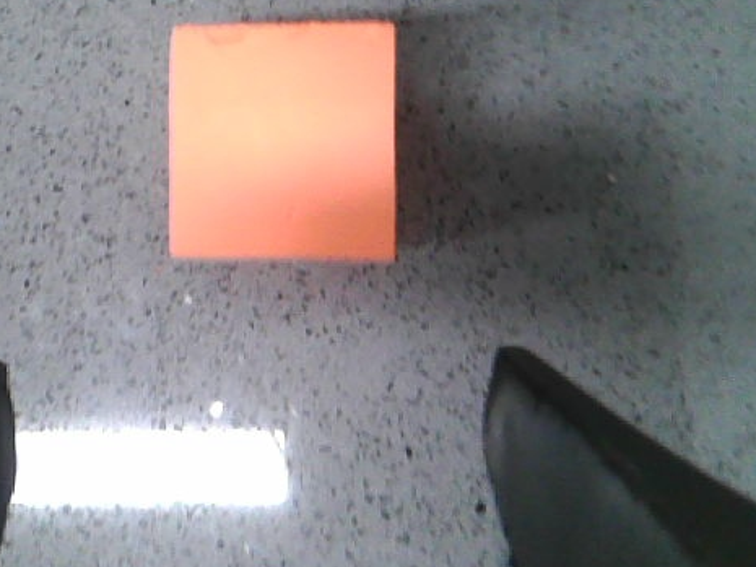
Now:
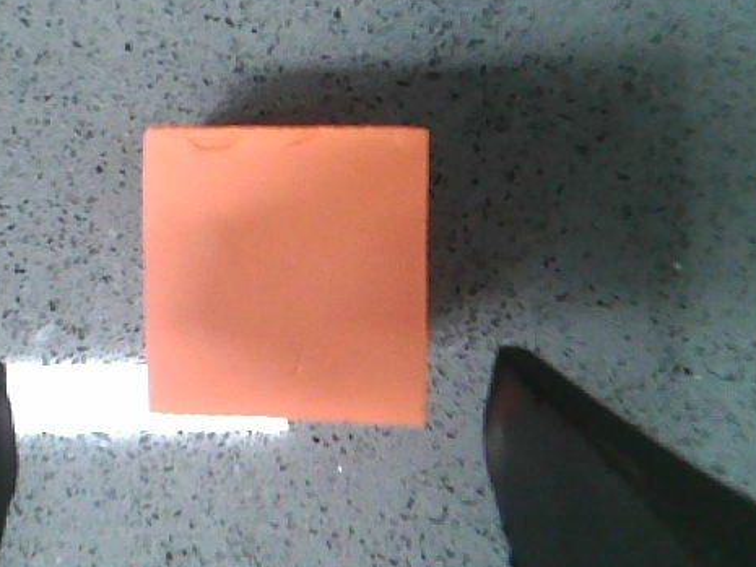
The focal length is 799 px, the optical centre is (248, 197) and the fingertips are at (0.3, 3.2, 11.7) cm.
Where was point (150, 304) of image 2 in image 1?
[173, 167]
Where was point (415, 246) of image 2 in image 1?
[385, 112]
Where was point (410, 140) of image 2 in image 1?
[381, 33]
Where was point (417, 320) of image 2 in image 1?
[387, 174]
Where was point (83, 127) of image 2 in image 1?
[115, 68]
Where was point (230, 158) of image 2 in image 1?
[238, 50]
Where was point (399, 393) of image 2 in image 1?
[373, 234]
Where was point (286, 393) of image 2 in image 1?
[282, 234]
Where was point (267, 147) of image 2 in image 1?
[268, 40]
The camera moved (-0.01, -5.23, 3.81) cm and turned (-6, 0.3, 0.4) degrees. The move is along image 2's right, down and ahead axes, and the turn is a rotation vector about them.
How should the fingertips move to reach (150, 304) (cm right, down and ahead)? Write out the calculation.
Match in image 1: (173, 167)
Lens distortion: small
Without the rotation = (173, 167) rotated by (6, -0.3, -0.4) degrees = (168, 83)
Disparity in y = 83 - 304 = -221 px
Pixels from centre = 83 - 197 = -114 px
Depth = (focal length * move down - pixels from centre * move ahead) / disparity = (799 * (-5.23) - (-114) * 3.81) / (-221) = (-4178.77 - (-434.34)) / (-221) = -3744.43 / (-221) = 16.9 cm
Right of the camera = (x - centre x) * depth / focal length = (150 - 248) * 16.9 / 799 = -2.1 cm
Down from the camera = (y - centre y) * depth / focal length = (304 - 197) * 16.9 / 799 = 2.3 cm
From the fingertips = (right, down, depth) - fingertips = (-2.1, 2.3, 16.9) - (0.3, 3.2, 11.7) = (-2.4, -0.9, 5.2) cm
Would closing now pinch that exact spot? no
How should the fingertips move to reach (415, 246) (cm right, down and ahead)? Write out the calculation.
Match in image 1: (385, 112)
Lens distortion: small
Without the rotation = (385, 112) rotated by (6, -0.3, -0.4) degrees = (382, 25)
Disparity in y = 25 - 246 = -221 px
Pixels from centre = 25 - 197 = -172 px
Depth = (focal length * move down - pixels from centre * move ahead) / disparity = (799 * (-5.23) - (-172) * 3.81) / (-221) = (-4178.77 - (-655.32)) / (-221) = -3523.45 / (-221) = 15.9 cm
Right of the camera = (x - centre x) * depth / focal length = (415 - 248) * 15.9 / 799 = 3.3 cm
Down from the camera = (y - centre y) * depth / focal length = (246 - 197) * 15.9 / 799 = 1.0 cm
From the fingertips = (right, down, depth) - fingertips = (3.3, 1.0, 15.9) - (0.3, 3.2, 11.7) = (3.0, -2.2, 4.2) cm
Would closing now pinch that exact spot? no
